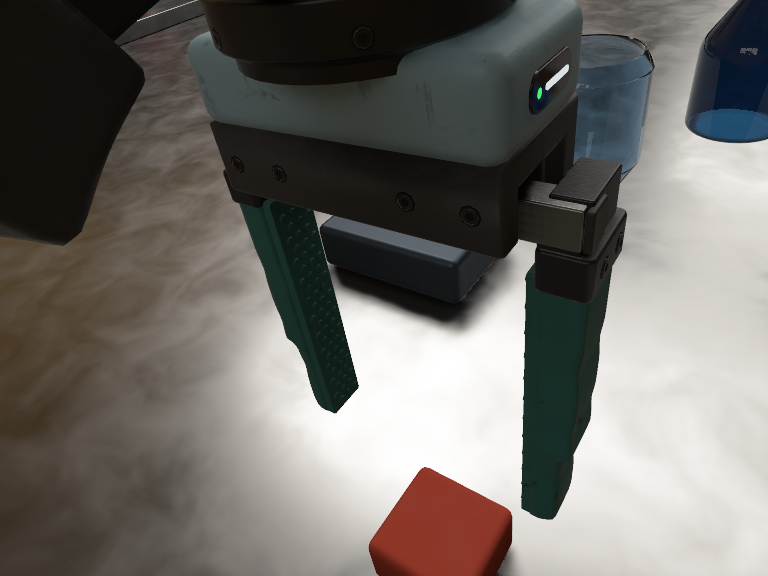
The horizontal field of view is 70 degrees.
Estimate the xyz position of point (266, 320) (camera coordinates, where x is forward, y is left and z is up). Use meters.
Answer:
(0.425, 0.091, -0.025)

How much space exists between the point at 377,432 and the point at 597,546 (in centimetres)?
13.1

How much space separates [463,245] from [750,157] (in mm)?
525

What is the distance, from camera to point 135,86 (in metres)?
0.063

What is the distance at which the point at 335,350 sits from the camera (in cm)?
21.2

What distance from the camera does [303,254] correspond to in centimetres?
18.2

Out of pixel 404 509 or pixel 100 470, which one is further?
pixel 100 470

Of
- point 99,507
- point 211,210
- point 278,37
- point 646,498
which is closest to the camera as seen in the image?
point 278,37

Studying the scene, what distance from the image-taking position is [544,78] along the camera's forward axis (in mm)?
98

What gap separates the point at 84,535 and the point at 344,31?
1.056 ft

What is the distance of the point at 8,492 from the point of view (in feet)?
1.094

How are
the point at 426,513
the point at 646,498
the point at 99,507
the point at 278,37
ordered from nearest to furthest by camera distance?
1. the point at 278,37
2. the point at 426,513
3. the point at 646,498
4. the point at 99,507

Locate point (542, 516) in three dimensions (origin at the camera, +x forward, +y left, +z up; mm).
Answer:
(177, -51, -74)

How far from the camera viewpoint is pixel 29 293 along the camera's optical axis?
50.4cm

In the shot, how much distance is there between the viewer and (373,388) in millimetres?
356

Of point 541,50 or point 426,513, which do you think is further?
point 426,513

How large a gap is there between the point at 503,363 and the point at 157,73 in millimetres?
961

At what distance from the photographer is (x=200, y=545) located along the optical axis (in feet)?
0.949

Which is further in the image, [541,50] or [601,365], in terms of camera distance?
[601,365]

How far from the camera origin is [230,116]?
0.131m

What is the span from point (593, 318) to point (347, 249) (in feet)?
1.073

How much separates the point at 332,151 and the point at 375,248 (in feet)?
0.987

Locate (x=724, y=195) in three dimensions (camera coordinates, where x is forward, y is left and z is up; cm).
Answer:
(46.8, -29.1, 7.9)
